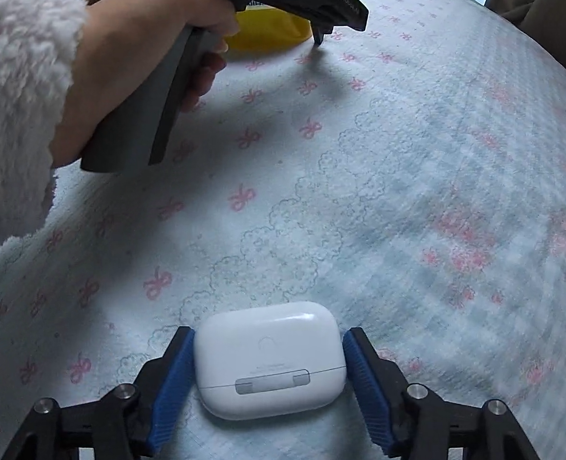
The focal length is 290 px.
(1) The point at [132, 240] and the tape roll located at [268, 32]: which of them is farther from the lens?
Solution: The tape roll located at [268, 32]
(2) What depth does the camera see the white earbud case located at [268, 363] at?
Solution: 9cm
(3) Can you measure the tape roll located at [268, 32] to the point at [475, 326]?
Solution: 24cm
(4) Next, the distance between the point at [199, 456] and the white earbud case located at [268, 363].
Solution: 5cm
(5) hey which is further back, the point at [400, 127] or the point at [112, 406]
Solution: The point at [400, 127]
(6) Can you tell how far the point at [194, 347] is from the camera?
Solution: 10cm
